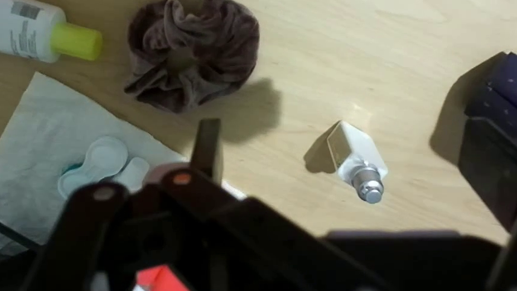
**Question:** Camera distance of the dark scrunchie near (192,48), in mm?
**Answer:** 290 millimetres

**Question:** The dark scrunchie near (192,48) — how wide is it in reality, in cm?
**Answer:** 8.8 centimetres

